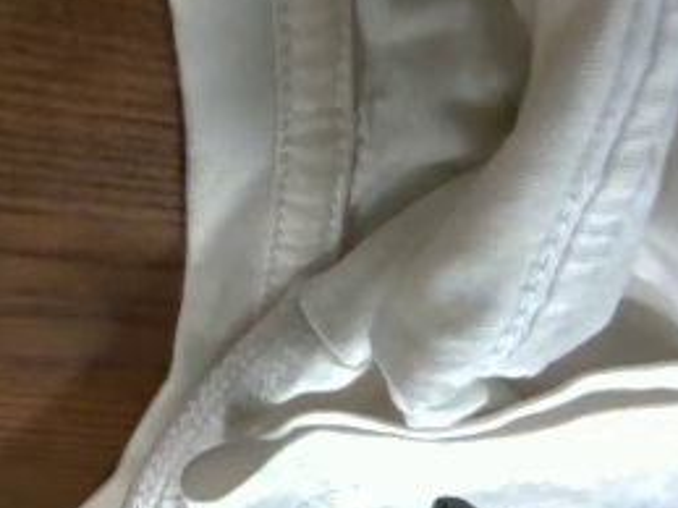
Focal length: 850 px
(1) Please report the distance between the lens and the spot at (53,454).
Solution: Maybe 0.14 m.
(2) depth check: the spot at (640,386) vs the spot at (632,106), which is farther
Solution: The spot at (640,386) is farther.
(3) In this picture, how far from the camera is the spot at (315,286)?
Solution: The spot at (315,286) sits about 0.12 m away.
(4) From the spot at (632,106), how far is the spot at (315,286)?
Solution: Estimated: 0.05 m.
(5) i need the depth for the spot at (145,446)
Solution: Maybe 0.15 m.
(6) How far into the scene is the spot at (247,331), counting from the camera?
Solution: Roughly 0.14 m.
(7) Along the viewing direction, how far away is the spot at (626,433)?
Solution: 0.14 m from the camera.
